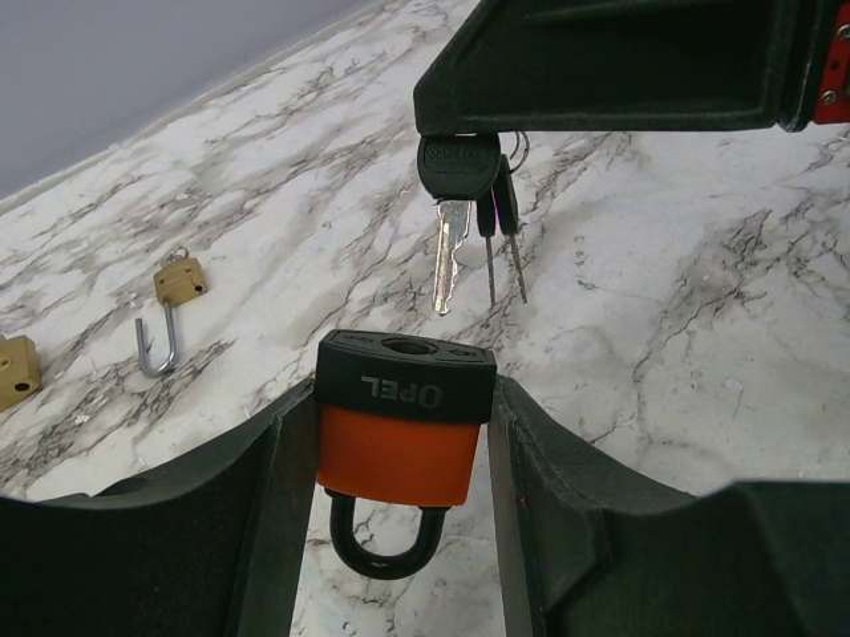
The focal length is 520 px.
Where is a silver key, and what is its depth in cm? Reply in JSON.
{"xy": [453, 212], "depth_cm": 14.4}
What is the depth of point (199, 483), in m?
0.07
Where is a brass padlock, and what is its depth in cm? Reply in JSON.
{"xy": [19, 357], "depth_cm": 30.9}
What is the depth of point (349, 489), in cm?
13.7
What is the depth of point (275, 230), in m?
0.36
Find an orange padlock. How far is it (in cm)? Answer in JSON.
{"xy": [405, 401], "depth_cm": 12.8}
